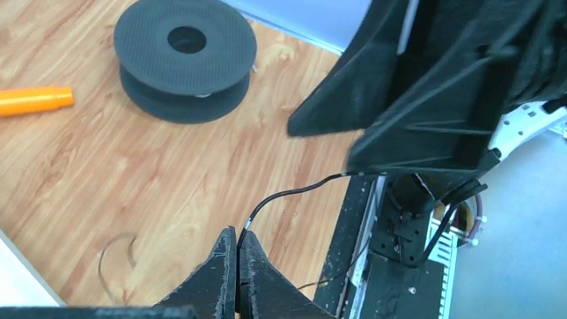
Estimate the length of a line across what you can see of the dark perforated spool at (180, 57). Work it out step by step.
Real size ~ 18.4 cm
Opposite edges: (119, 57), (254, 57)
Apparent size = 254 - 119 = 135 px
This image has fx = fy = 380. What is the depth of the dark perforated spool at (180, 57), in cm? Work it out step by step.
Distance from the camera = focal length * real size / apparent size = 380 * 18.4 / 135 = 51.8 cm
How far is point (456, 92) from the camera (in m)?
0.183
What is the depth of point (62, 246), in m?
0.447
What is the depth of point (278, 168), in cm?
53.8
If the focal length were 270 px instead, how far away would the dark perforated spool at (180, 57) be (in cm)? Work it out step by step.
Distance from the camera = focal length * real size / apparent size = 270 * 18.4 / 135 = 36.8 cm
